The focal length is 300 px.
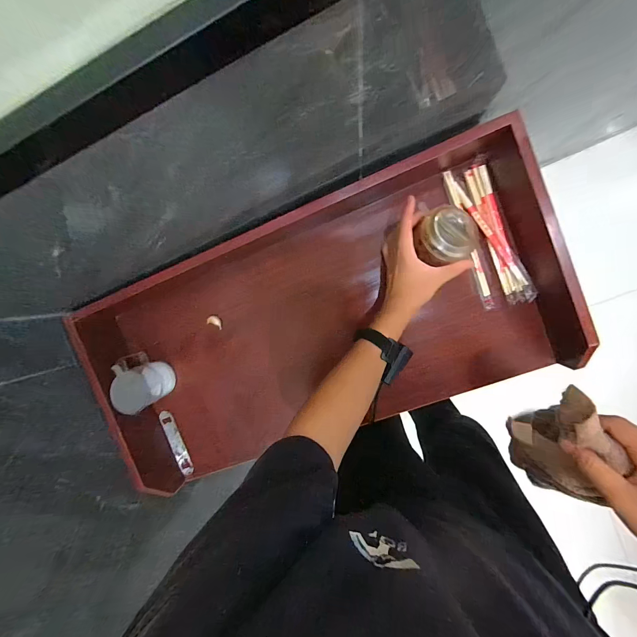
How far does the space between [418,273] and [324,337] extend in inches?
10.17

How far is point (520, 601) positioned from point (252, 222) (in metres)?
0.545

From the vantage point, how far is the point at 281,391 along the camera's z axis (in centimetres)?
66.6

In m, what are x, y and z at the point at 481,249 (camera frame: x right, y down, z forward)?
(0.285, -0.121, 0.529)

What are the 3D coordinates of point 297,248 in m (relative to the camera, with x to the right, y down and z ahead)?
(-0.043, -0.141, 0.607)

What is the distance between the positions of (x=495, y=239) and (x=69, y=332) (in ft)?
2.516

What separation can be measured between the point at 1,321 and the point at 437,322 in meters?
0.632

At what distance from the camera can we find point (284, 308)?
638 mm

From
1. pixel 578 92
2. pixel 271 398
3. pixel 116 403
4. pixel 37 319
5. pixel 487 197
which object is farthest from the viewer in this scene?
pixel 578 92

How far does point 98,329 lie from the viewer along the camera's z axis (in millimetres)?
569

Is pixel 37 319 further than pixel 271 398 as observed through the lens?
No

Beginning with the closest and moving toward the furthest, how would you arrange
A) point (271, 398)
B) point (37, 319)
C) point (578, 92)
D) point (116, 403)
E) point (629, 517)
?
point (629, 517)
point (37, 319)
point (116, 403)
point (271, 398)
point (578, 92)

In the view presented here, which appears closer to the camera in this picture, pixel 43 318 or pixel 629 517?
pixel 629 517

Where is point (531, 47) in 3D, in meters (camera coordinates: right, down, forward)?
(0.840, -1.068, 1.194)

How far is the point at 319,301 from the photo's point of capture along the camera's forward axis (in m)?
0.633

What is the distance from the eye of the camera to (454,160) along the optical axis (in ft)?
1.689

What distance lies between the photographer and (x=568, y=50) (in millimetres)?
1161

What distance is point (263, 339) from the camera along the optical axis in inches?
25.67

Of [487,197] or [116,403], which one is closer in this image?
[487,197]

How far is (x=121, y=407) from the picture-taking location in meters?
0.588

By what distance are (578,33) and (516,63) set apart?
0.641ft

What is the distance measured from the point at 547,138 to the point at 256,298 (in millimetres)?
1511

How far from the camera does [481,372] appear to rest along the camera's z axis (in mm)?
576
